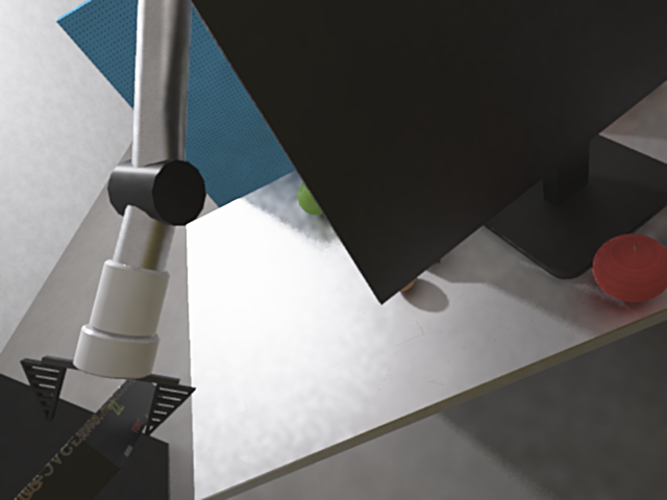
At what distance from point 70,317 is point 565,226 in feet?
8.038

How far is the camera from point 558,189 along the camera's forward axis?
60.5 centimetres

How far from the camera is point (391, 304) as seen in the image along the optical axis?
656 millimetres

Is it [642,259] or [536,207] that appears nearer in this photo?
[642,259]

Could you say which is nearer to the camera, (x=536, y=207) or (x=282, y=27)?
(x=282, y=27)

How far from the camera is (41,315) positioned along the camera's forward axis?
248.0 centimetres

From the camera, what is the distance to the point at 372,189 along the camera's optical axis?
1.399 ft

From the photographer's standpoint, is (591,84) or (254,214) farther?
(254,214)

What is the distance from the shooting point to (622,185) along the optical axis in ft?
2.010

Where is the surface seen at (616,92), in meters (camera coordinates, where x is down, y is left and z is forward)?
(-0.182, -0.326, 0.531)

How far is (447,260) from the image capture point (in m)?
0.662

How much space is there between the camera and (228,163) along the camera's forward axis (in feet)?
3.749

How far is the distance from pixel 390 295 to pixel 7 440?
1.131m

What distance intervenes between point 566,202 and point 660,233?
114 millimetres

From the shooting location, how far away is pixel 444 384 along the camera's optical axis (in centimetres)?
56.0

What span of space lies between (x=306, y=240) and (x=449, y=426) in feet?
2.828

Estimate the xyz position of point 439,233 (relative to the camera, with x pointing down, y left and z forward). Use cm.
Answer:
(-1.8, -11.9, 51.5)
